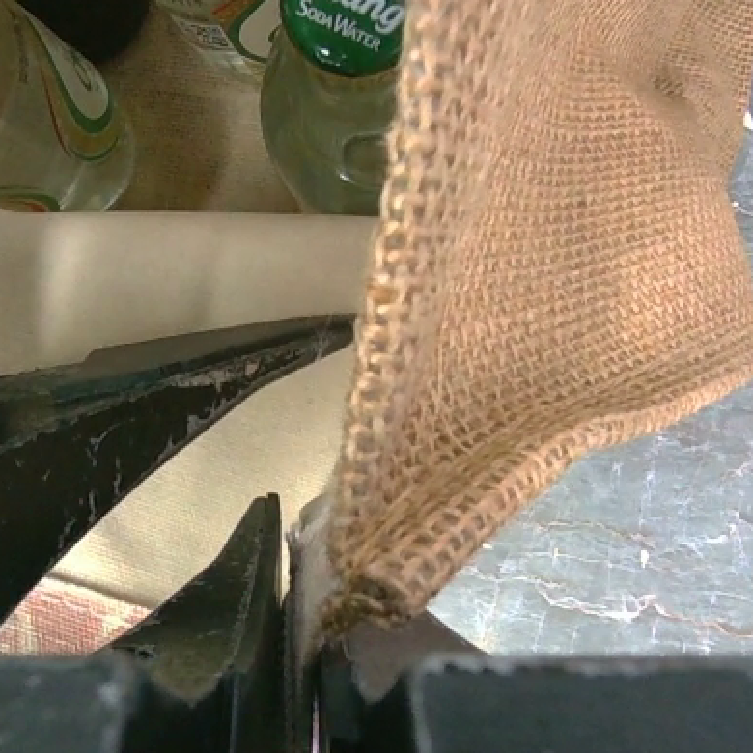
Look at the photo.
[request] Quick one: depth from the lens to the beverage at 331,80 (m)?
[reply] 0.135 m or so.
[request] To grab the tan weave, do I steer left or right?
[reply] Going by the photo, right.
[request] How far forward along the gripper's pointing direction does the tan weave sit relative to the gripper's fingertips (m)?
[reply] That'd be 0.024 m.
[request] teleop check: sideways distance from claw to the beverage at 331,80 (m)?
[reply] Roughly 0.007 m to the right for the beverage at 331,80.
